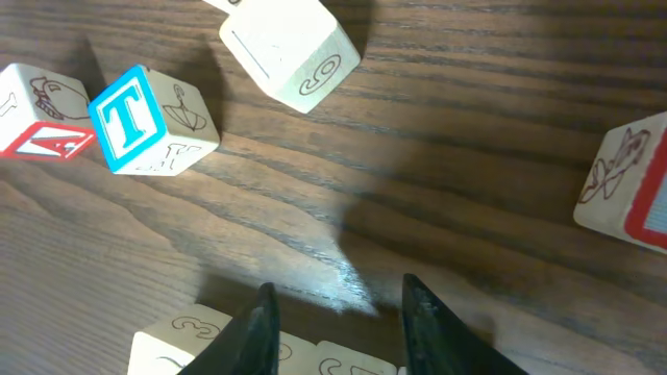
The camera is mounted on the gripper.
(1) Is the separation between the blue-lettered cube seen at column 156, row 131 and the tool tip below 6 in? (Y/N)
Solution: Y
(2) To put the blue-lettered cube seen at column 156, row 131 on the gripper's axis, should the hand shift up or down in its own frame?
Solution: up
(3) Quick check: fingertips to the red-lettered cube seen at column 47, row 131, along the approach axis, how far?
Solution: 2.7 in
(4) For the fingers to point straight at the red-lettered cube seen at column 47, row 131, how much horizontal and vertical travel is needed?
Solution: 4.9 in left, then 1.3 in up
